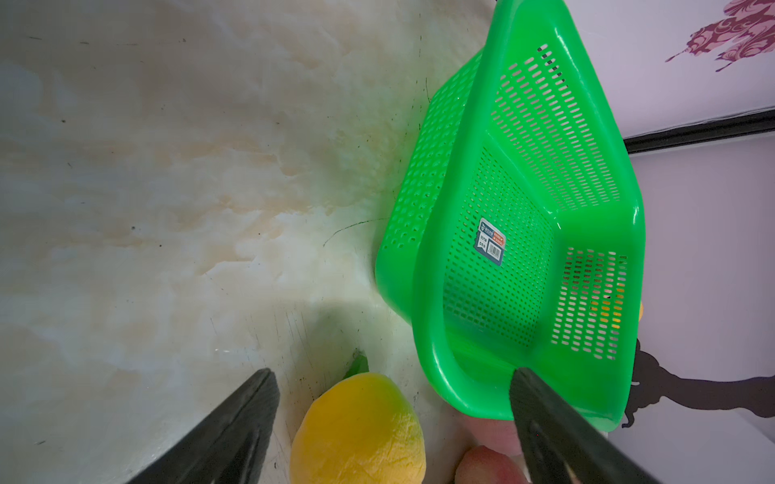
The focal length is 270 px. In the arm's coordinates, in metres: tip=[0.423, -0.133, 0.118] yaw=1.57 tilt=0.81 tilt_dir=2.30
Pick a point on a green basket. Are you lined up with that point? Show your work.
Green basket: pixel (510, 257)
Going straight down, the gripper lands at: (293, 321)
Gap right in the picture ≈ 0.257 m
Gap up in the picture ≈ 0.031 m
Picture right, in the arm's axes = (cos(yaw), sin(yaw)) = (cos(1.57), sin(1.57)) = (0.001, 1.000)
Picture up, in the arm's axes = (-sin(yaw), cos(yaw)) = (-1.000, 0.001)
Move = gap right * picture right + gap up * picture up = 0.257 * (0.001, 1.000) + 0.031 * (-1.000, 0.001) = (-0.031, 0.257) m
Goal = tip + move = (0.423, -0.133) + (-0.031, 0.257) = (0.392, 0.124) m
Length of the move = sqrt((-0.031)^2 + 0.257^2) = 0.259 m
Lined up (within 0.02 m)? 0.259 >= 0.02, so no
